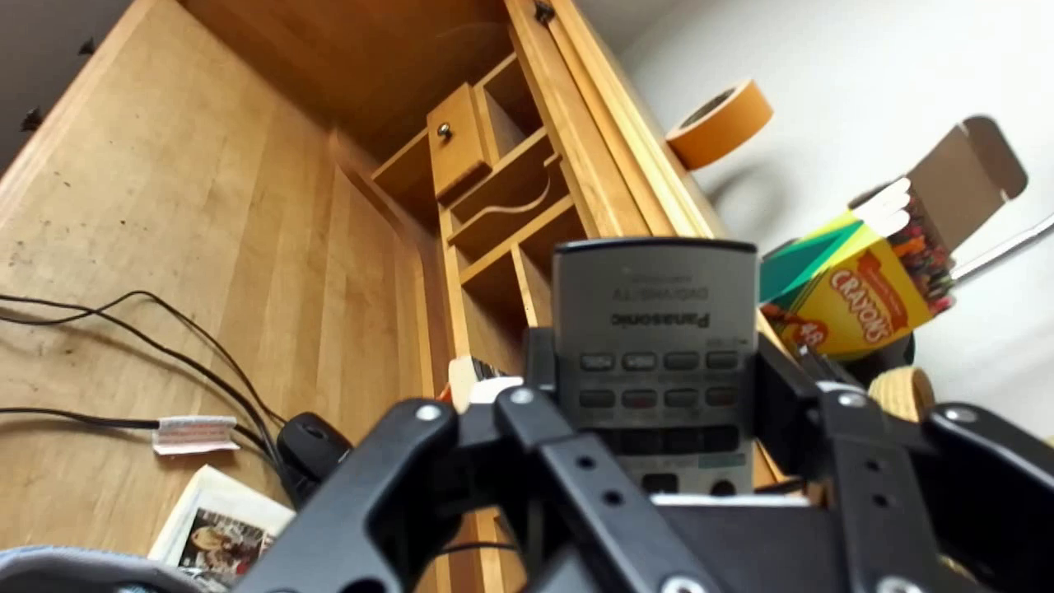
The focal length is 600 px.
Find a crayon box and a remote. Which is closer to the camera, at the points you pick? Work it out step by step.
Crayon box: at (856, 297), depth ~ 38.5 cm
Remote: at (655, 321), depth ~ 14.6 cm
Depths: 14.6 < 38.5
Closer: remote
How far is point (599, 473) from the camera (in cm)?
9.3
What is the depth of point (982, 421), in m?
0.114
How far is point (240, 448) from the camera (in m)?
0.525
